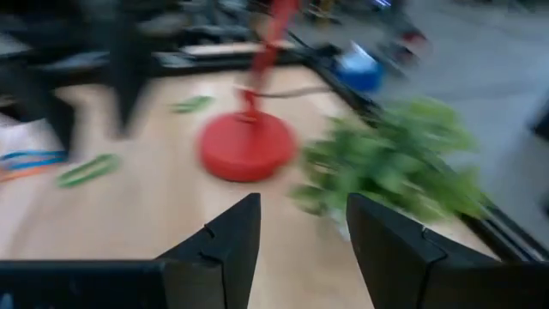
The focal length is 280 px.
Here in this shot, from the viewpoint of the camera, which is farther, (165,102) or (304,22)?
(304,22)

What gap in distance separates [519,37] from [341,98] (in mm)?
4809

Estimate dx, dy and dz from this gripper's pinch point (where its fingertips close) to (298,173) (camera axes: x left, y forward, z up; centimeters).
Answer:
(-2.1, 27.9, -0.6)

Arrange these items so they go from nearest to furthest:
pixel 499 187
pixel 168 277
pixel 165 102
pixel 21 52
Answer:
pixel 168 277 → pixel 21 52 → pixel 165 102 → pixel 499 187

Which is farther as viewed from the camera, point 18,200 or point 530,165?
point 530,165

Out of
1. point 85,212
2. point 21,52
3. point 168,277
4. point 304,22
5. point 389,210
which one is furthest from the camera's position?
point 304,22

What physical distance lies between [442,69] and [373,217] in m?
3.372

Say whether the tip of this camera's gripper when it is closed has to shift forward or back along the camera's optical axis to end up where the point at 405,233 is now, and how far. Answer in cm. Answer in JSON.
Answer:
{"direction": "back", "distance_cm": 3.8}

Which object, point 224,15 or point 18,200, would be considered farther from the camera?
point 224,15

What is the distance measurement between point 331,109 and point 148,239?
0.379m

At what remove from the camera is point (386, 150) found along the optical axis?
22.8cm

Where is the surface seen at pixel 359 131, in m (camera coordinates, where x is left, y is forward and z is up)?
(-0.066, 0.219, 0.019)

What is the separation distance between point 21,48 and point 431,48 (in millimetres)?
3928

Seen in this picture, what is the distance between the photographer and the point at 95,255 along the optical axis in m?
0.281

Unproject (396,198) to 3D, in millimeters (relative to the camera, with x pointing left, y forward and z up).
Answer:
(-94, 215, -33)

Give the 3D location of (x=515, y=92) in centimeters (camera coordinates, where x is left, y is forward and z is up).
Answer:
(-219.0, 250.7, 58.1)

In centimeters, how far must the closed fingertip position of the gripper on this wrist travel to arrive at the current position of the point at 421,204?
14.7

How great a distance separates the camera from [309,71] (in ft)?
2.155

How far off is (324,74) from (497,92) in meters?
2.707

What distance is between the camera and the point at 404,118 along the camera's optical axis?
0.750 ft

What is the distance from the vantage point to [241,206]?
91 mm

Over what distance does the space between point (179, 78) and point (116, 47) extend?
438 millimetres

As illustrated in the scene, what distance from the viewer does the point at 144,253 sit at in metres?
0.285

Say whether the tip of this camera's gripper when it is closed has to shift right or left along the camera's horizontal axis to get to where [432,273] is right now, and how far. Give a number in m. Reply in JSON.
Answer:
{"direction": "right", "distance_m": 0.022}

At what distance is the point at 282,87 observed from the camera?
58.5 centimetres

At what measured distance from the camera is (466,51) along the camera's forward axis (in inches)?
130.33

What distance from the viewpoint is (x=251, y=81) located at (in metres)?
0.378
